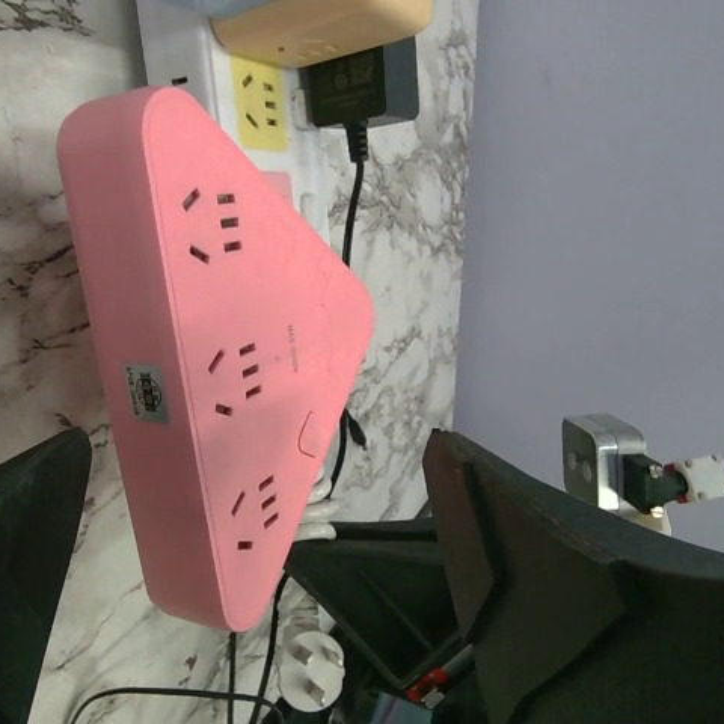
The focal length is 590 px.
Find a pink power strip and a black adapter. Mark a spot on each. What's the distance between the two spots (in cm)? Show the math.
Pink power strip: pixel (233, 323), depth ≈ 14.9 cm
Black adapter: pixel (370, 86), depth ≈ 22.1 cm
Offset in the image plane ≈ 10.5 cm
Depth offset = 22.1 − 14.9 = 7.2 cm
Distance = √(offset in the image plane² + depth offset²) = √(10.5² + 7.2²) = 12.7 cm
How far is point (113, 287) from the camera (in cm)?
13.2
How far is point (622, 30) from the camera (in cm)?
59.5
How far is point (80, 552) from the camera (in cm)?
22.7
